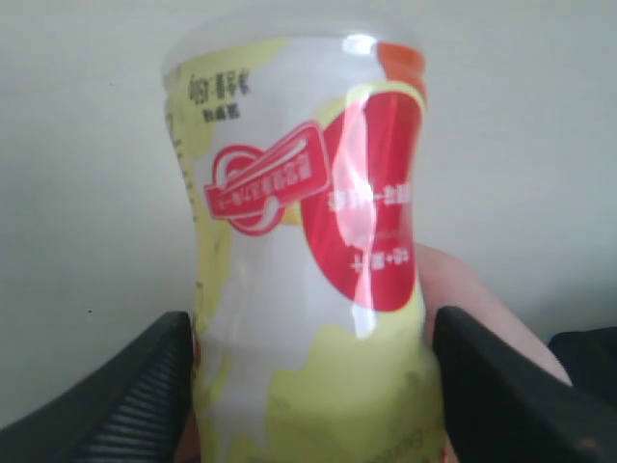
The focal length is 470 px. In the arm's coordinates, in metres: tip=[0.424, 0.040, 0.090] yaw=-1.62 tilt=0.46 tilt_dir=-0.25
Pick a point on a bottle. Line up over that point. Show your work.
Bottle: at (296, 103)
Where the gripper would land: (312, 346)
Gap right in the image ≈ -0.008 m
Gap up in the image ≈ 0.050 m
Image right, in the arm's axes = (cos(yaw), sin(yaw)) = (cos(-1.62), sin(-1.62)) = (-0.049, -0.999)
Image up, in the arm's axes = (-sin(yaw), cos(yaw)) = (0.999, -0.049)
Move = gap right × image right + gap up × image up = -0.008 × (-0.049, -0.999) + 0.050 × (0.999, -0.049) = (0.050, 0.006) m
Target = tip + move = (0.424, 0.040) + (0.050, 0.006) = (0.474, 0.046) m
Distance to move = √(0.050² + 0.006²) = 0.050 m
Already lined up (within 0.02 m)? 0.050 ≥ 0.02, so no
